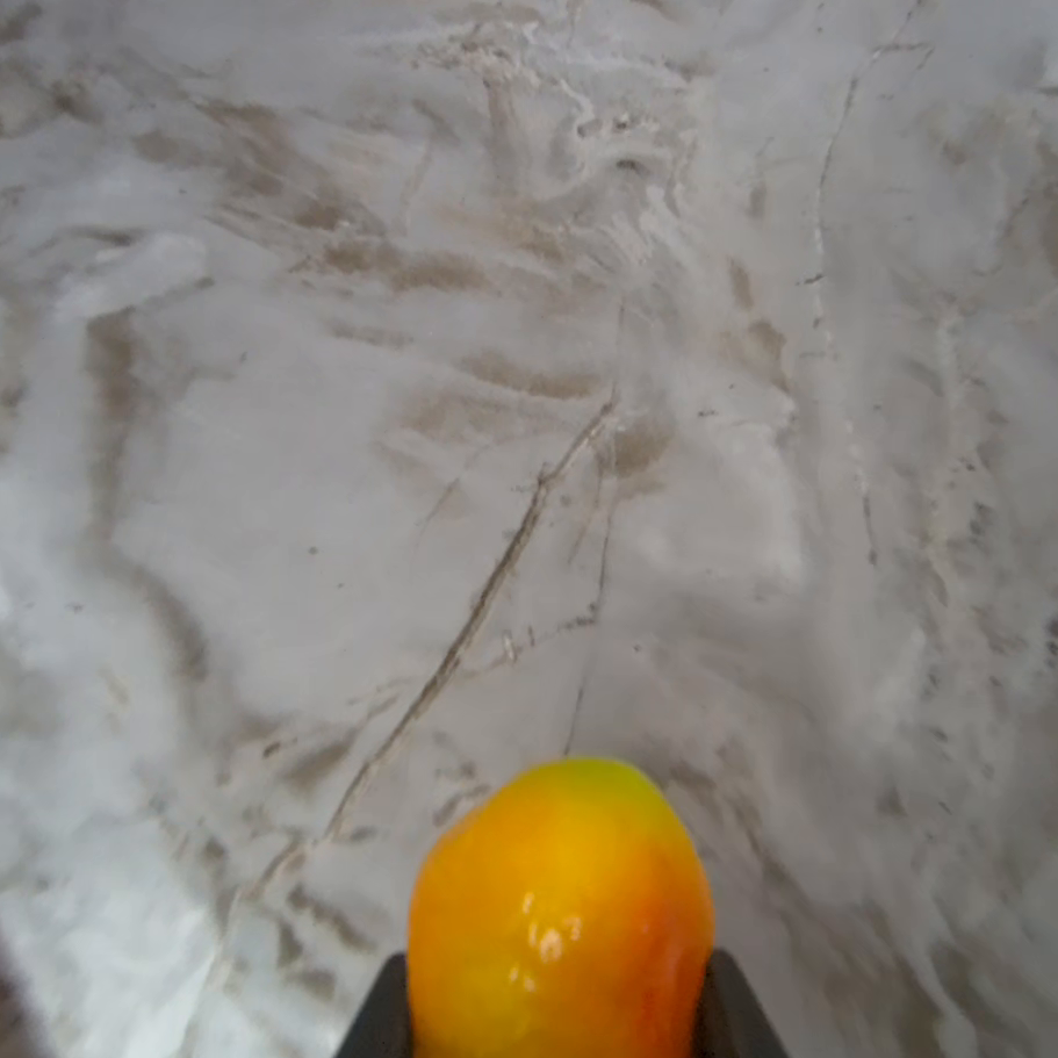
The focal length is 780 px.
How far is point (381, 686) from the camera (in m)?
0.140
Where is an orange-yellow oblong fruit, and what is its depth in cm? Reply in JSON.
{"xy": [565, 911], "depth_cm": 7.8}
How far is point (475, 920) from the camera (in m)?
0.081
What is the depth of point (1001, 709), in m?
0.144
